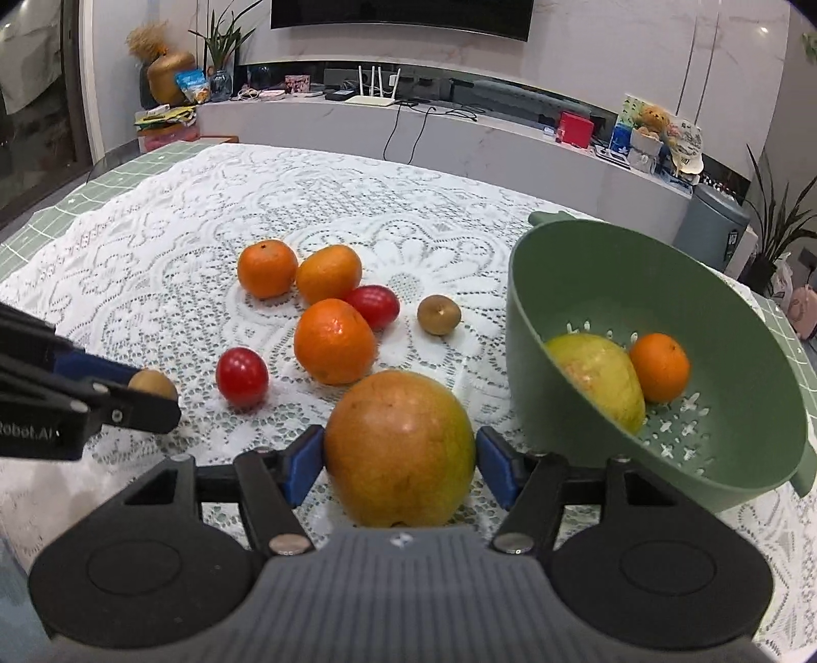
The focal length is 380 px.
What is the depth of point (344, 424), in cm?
12.4
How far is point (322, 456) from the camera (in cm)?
12.8
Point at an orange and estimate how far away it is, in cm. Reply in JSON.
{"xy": [659, 366], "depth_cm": 20.2}
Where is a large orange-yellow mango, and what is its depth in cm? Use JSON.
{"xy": [401, 449], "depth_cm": 11.5}
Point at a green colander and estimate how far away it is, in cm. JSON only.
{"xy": [562, 285], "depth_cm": 23.8}
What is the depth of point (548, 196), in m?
1.375
